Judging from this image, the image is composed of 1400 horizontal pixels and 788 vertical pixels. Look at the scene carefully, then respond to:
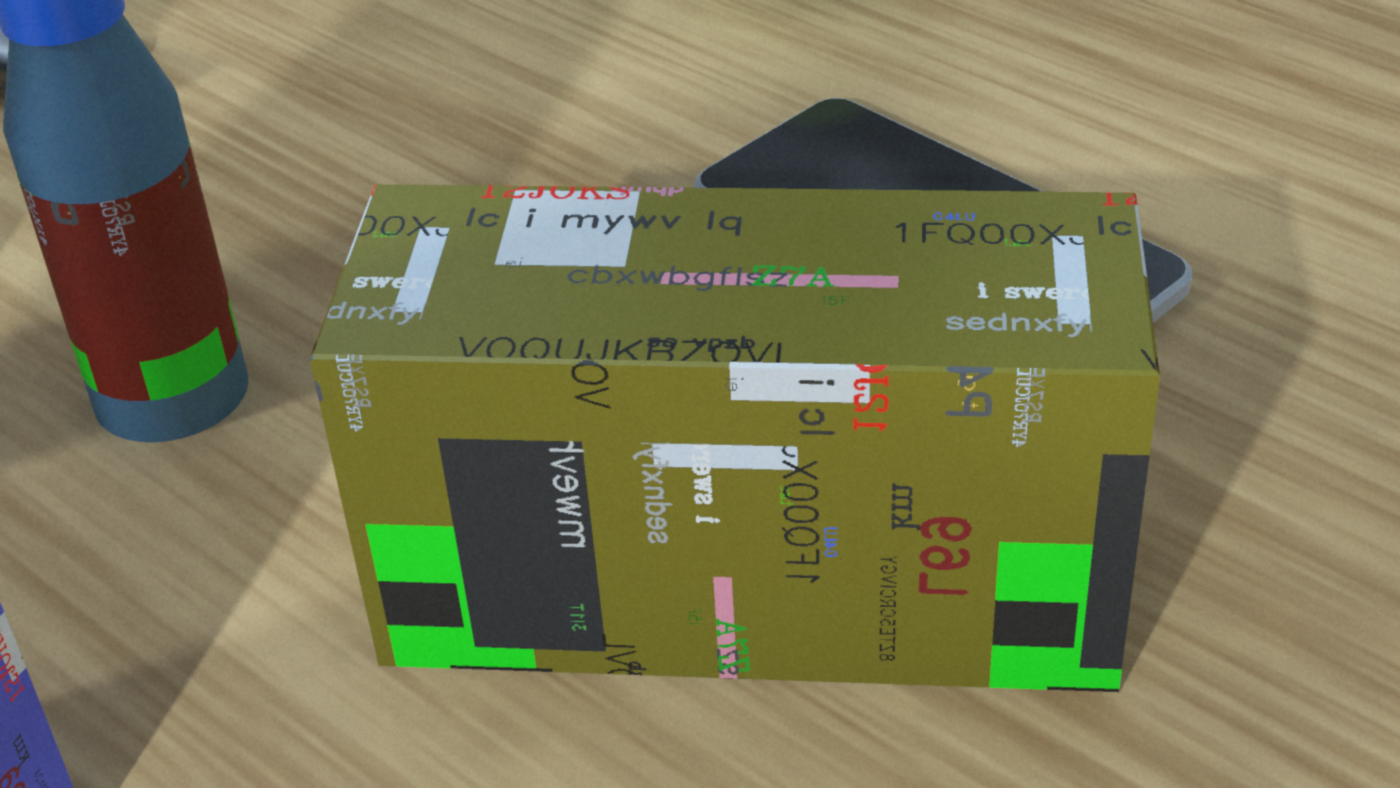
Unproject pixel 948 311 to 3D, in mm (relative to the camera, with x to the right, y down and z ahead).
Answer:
(52, -17, 420)

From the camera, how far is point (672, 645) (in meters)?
0.467

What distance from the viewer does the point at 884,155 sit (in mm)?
625

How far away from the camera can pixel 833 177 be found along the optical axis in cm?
61.7

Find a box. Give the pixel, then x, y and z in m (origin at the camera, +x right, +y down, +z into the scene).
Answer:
(745,431), at (0.010, 0.008, 0.422)

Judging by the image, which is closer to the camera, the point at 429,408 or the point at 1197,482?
the point at 429,408

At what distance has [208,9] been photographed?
734 mm

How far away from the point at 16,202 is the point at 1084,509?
38.1 centimetres

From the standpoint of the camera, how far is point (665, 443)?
0.426 metres

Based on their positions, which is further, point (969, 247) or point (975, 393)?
point (969, 247)

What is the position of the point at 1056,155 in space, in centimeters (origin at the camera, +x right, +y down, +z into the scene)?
(11.3, -7.6, 63.5)

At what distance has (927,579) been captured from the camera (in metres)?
0.445

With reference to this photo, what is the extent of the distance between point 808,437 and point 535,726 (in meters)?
0.102

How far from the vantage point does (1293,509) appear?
0.508 meters

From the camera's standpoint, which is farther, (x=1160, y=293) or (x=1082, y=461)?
(x=1160, y=293)

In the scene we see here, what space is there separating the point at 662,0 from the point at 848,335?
33.6cm

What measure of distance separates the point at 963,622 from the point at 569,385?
10.8cm

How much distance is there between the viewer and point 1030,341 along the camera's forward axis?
411mm
